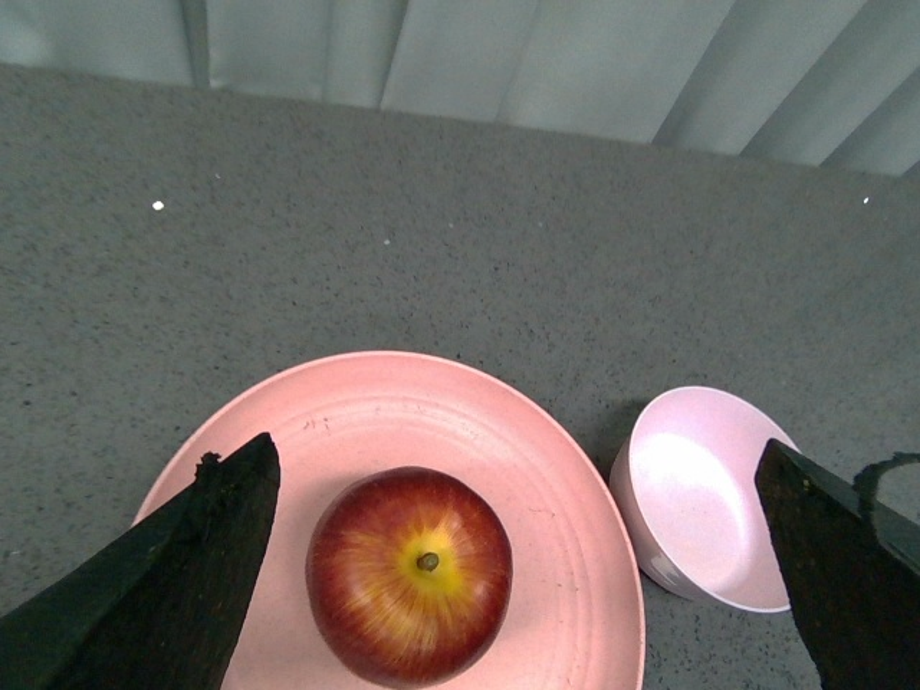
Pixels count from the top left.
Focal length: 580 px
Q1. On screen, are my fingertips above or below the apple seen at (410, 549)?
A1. The fingertips appear above the apple seen at (410, 549) in the photo.

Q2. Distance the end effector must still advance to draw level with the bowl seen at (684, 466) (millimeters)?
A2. Still 187 millimeters.

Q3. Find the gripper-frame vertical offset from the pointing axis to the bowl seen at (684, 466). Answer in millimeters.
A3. The TCP, moving up or down in the tool frame to center on the bowl seen at (684, 466), needs to go 165 millimeters down.

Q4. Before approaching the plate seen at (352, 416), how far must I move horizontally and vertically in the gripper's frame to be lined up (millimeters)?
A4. To line the gripper up with the plate seen at (352, 416) in its own frame, it should move 65 millimeters left and 109 millimeters down.

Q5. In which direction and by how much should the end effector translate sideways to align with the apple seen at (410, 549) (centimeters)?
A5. 2.7 centimeters left to line up with the apple seen at (410, 549).

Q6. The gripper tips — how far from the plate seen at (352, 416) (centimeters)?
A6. 20.6 centimeters from the fingertips.

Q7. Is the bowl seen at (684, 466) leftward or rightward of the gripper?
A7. Right, judging by the image.

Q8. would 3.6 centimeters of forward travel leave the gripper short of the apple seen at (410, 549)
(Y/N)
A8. Y

